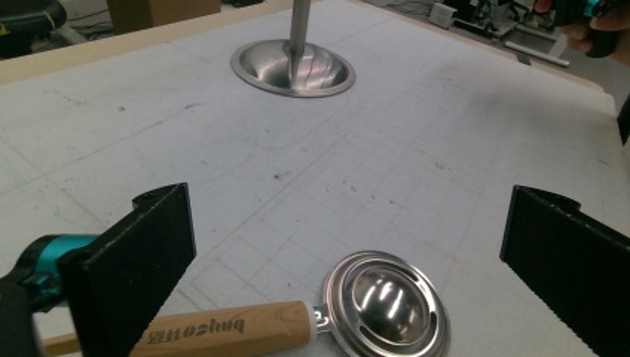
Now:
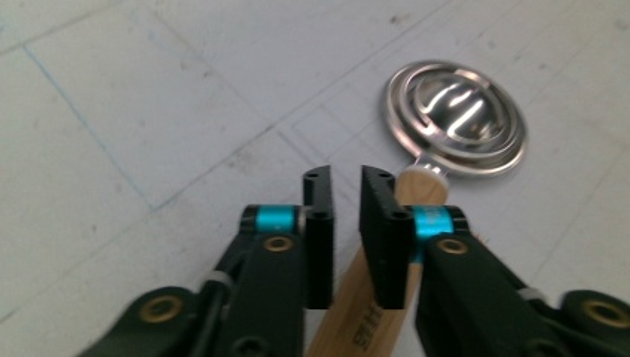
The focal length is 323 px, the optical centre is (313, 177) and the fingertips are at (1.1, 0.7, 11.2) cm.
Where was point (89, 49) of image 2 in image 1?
out of view
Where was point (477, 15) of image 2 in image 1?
[340, 166]
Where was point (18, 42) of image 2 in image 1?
out of view
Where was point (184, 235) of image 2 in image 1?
out of view
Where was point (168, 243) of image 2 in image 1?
out of view
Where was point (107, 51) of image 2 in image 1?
[8, 230]
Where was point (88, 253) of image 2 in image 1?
out of view
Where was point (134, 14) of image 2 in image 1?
[42, 192]
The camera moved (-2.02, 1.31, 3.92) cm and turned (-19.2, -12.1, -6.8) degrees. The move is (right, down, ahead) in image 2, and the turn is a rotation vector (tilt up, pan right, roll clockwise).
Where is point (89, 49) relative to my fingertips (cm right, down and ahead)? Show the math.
Match in image 1: out of view, so can't triangulate
Depth ≈ 16.7 cm
Right of the camera = (x - centre x) * depth / focal length = (89 - 313) * 16.7 / 323 = -11.6 cm
Down from the camera = (y - centre y) * depth / focal length = (49 - 177) * 16.7 / 323 = -6.6 cm
Offset = (right, down, depth) - fingertips = (-11.6, -6.6, 16.7) - (1.1, 0.7, 11.2) = (-12.7, -7.3, 5.5) cm
Between the fingers? no
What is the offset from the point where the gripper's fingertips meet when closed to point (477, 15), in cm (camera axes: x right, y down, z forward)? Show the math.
Match in image 1: (340, 166)
Lens distortion: small
Corrected for the turn = (340, 166) rotated by (19.2, 12.1, 6.8) degrees = (424, 57)
Parallax in x = 424 - 477 = -53 px
Pixels from centre = 424 - 313 = 111 px
Depth = (focal length * move right - pixels from centre * move ahead) / parallax = (323 * (-2.02) - 111 * 3.92) / (-53) = (-652.46 - 435.12) / (-53) = -1087.58 / (-53) = 20.5 cm
Right of the camera ≈ 10.5 cm
Down from the camera ≈ -10.3 cm
Offset = (right, down, depth) - fingertips = (10.5, -10.3, 20.5) - (1.1, 0.7, 11.2) = (9.4, -11.0, 9.3) cm
Between the fingers? no
